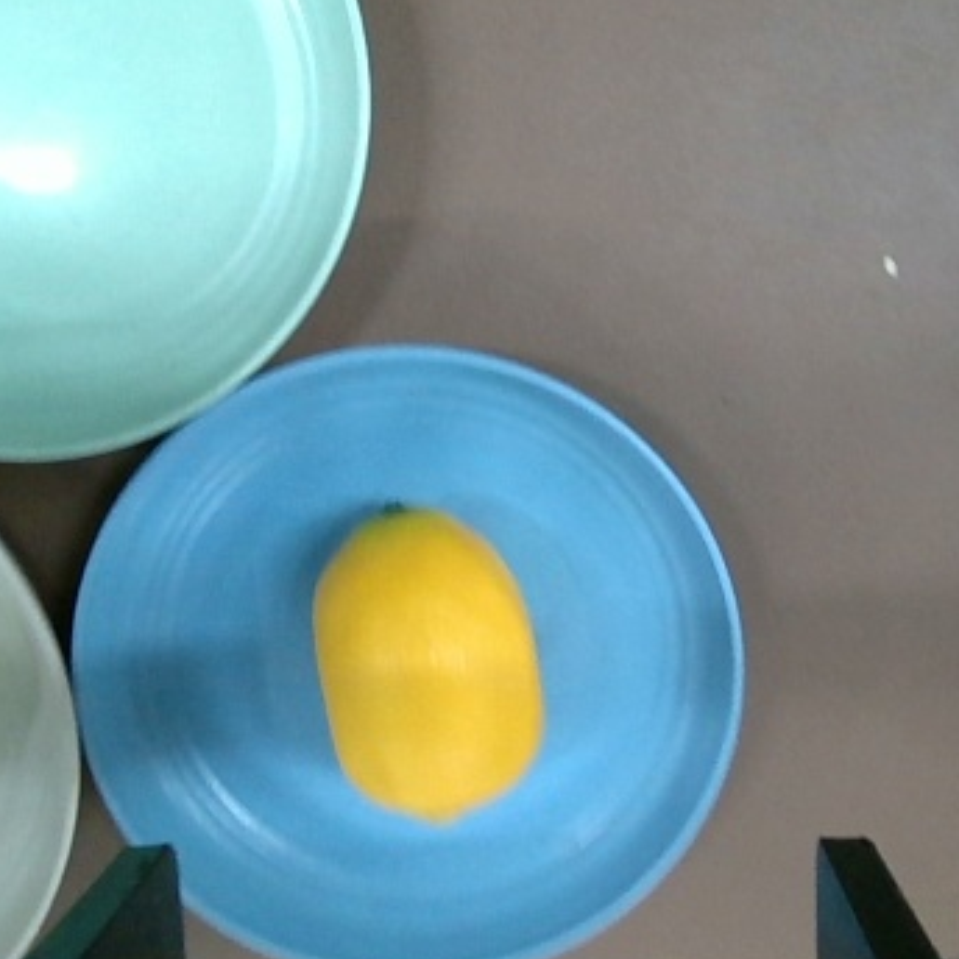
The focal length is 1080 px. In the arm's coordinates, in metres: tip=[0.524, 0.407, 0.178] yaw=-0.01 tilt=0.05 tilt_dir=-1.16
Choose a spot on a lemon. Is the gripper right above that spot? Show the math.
Lemon: at (425, 628)
Where the gripper would land: (516, 614)
Gap right in the picture ≈ -0.023 m
Gap up in the picture ≈ 0.000 m
Picture right, in the arm's axes = (cos(yaw), sin(yaw)) = (cos(-0.01), sin(-0.01)) = (1.000, -0.010)
Picture up, in the arm's axes = (-sin(yaw), cos(yaw)) = (0.010, 1.000)
Move = gap right × picture right + gap up × picture up = -0.023 × (1.000, -0.010) + 0.000 × (0.010, 1.000) = (-0.023, 0.000) m
New position = tip + move = (0.524, 0.407) + (-0.023, 0.000) = (0.501, 0.407) m
Distance to move = √((-0.023)² + 0.000²) = 0.023 m
Lined up (within 0.02 m)? 0.023 ≥ 0.02, so no
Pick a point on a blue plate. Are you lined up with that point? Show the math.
Blue plate: at (213, 762)
Where the gripper would land: (516, 614)
Gap right in the picture ≈ -0.096 m
Gap up in the picture ≈ -0.058 m
Picture right, in the arm's axes = (cos(yaw), sin(yaw)) = (cos(-0.01), sin(-0.01)) = (1.000, -0.010)
Picture up, in the arm's axes = (-sin(yaw), cos(yaw)) = (0.010, 1.000)
Move = gap right × picture right + gap up × picture up = -0.096 × (1.000, -0.010) + (-0.058) × (0.010, 1.000) = (-0.097, -0.057) m
New position = tip + move = (0.524, 0.407) + (-0.097, -0.057) = (0.427, 0.350) m
Distance to move = √((-0.097)² + (-0.057)²) = 0.113 m
Lined up (within 0.02 m)? 0.113 ≥ 0.02, so no
